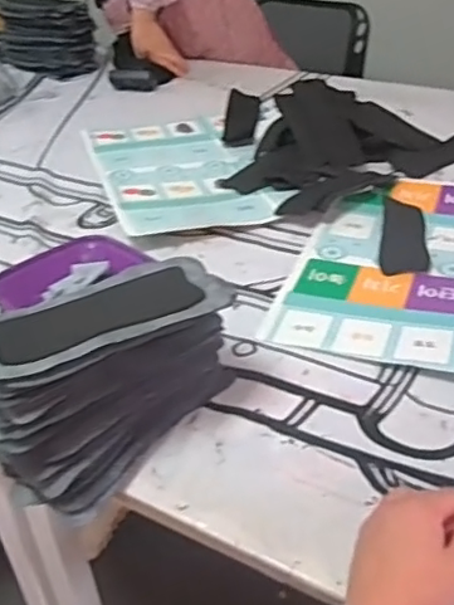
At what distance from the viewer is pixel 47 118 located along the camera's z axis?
1.528 metres

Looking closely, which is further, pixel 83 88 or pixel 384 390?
pixel 83 88

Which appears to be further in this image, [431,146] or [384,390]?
[431,146]

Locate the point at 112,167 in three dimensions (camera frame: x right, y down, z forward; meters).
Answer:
(-0.200, -0.236, 1.237)

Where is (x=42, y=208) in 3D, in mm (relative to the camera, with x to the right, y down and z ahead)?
(-308, -157, 1181)

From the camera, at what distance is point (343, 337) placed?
0.828 m

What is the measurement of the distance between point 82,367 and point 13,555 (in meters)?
0.479

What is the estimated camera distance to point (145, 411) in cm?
69.6

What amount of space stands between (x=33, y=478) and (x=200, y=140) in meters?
0.870

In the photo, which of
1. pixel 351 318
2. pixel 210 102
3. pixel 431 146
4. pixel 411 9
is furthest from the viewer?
pixel 411 9

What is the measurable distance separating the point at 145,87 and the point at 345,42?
36.25 inches

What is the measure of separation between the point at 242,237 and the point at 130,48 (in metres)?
0.935

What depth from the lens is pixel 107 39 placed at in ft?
6.355

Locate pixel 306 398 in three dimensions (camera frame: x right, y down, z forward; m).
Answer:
(0.085, 0.102, 0.747)

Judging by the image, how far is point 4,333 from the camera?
24.51 inches

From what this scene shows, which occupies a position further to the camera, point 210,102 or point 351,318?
point 210,102

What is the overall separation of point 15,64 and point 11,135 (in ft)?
1.476

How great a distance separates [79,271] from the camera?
3.207ft

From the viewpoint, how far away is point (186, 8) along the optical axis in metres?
1.755

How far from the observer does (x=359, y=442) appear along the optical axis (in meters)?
0.696

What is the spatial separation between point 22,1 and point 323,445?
5.078 feet

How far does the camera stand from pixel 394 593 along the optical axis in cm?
51.0

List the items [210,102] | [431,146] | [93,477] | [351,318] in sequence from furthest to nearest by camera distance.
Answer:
[210,102]
[431,146]
[351,318]
[93,477]
